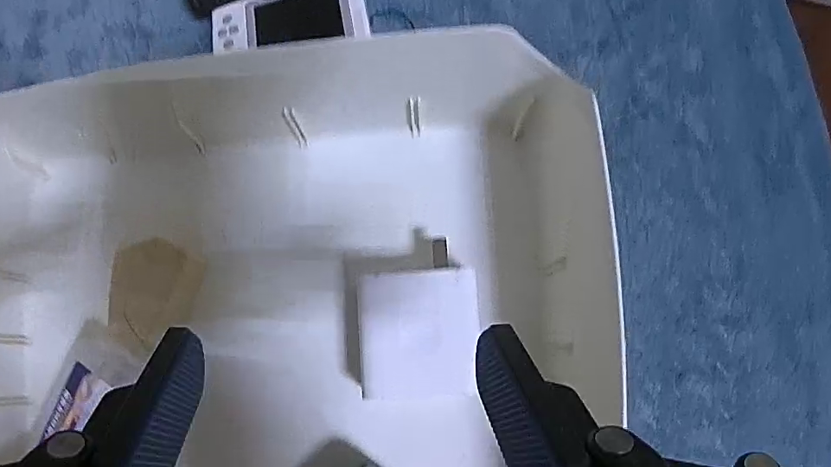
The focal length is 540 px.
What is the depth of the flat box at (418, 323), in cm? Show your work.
Actual span ~ 5.5 cm
Edge pixels: (416, 270), (422, 398)
Apparent span = sqrt((422 - 416)**2 + (398 - 270)**2) = 128 px
Distance = focal length * actual span / apparent span = 540 * 5.5 / 128 = 23.2 cm
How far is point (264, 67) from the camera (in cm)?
21.1
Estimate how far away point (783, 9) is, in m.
0.25
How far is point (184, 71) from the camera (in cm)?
21.0
